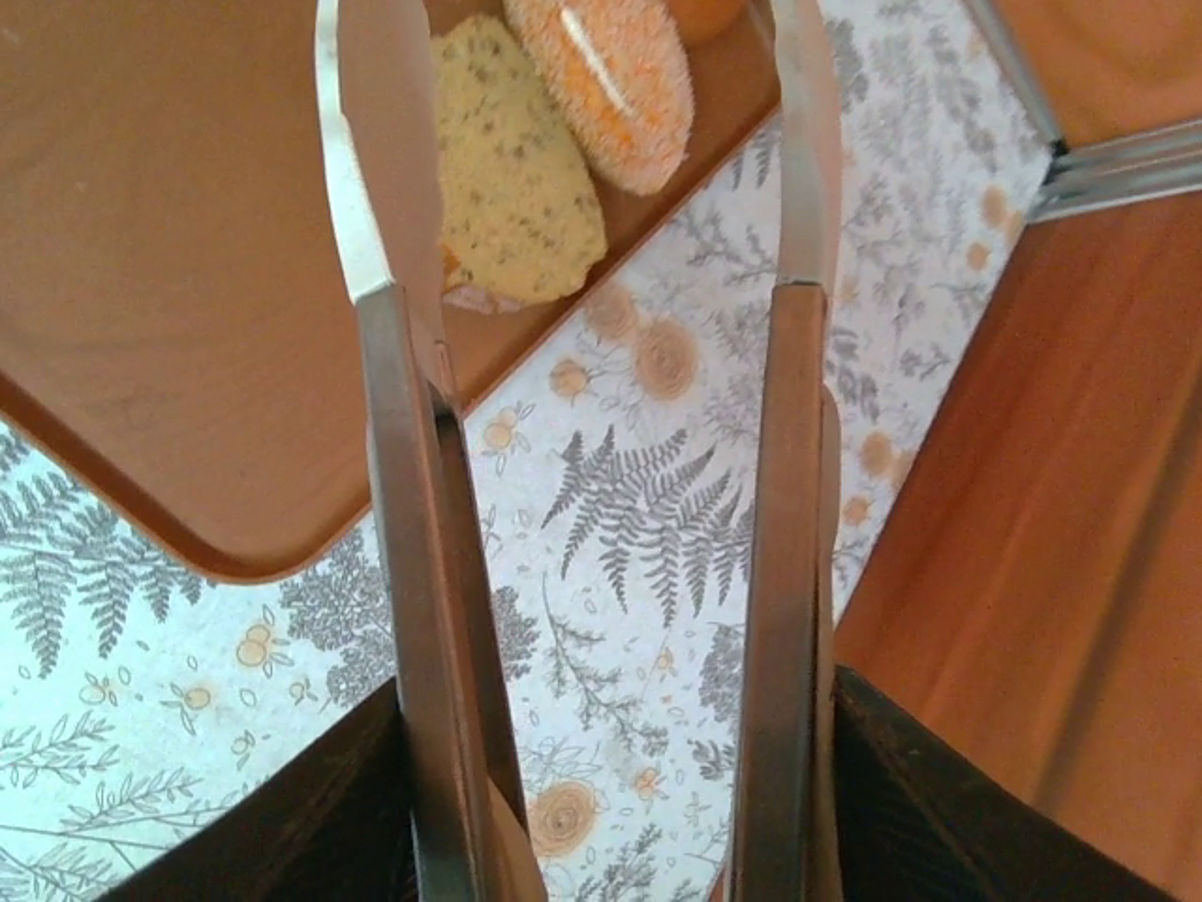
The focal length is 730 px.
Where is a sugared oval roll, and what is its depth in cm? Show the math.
Location: (611, 61)
Edges: (562, 107), (679, 39)
Size in the image = sqrt((679 - 562)**2 + (107 - 39)**2) = 135 px
Actual size ~ 5.5 cm
Distance from the camera = focal length * actual size / size in the image = 730 * 5.5 / 135 = 29.7 cm
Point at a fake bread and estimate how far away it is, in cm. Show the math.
Location: (523, 226)
Edges: (515, 40), (526, 303)
Size in the image = sqrt((526 - 515)**2 + (303 - 40)**2) = 263 px
Actual size ~ 10.2 cm
Distance from the camera = focal length * actual size / size in the image = 730 * 10.2 / 263 = 28.3 cm
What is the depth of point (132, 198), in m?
0.247
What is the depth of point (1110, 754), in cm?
36.8
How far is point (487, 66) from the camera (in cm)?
28.2
